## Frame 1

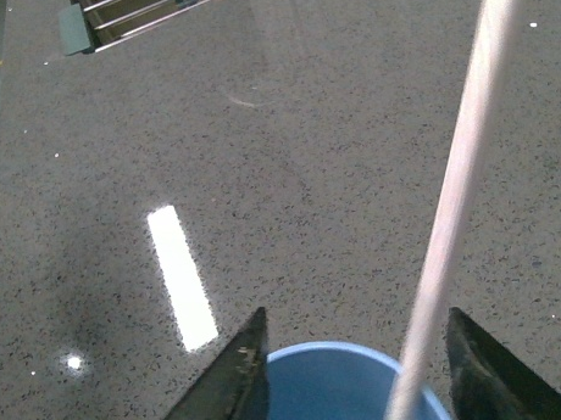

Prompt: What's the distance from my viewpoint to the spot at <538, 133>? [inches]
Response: 13.2 in

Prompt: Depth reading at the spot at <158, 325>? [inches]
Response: 12.4 in

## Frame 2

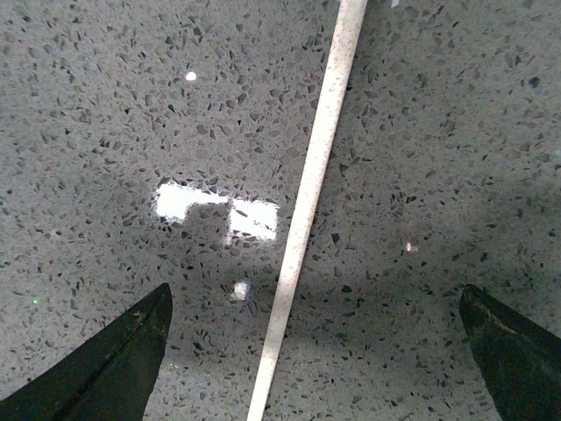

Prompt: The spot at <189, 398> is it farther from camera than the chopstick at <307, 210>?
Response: yes

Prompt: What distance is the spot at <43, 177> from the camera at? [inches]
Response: 4.4 in

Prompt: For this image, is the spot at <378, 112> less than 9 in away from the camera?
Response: yes

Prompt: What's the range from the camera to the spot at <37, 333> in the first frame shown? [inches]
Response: 13.4 in

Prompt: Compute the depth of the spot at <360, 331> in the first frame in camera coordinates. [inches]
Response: 10.6 in

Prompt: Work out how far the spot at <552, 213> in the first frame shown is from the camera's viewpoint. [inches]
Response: 11.2 in

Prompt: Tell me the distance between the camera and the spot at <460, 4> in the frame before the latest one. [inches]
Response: 19.3 in

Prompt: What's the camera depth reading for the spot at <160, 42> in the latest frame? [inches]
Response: 3.9 in

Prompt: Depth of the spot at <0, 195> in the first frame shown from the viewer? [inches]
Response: 19.0 in

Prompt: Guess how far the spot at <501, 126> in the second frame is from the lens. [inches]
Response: 3.8 in

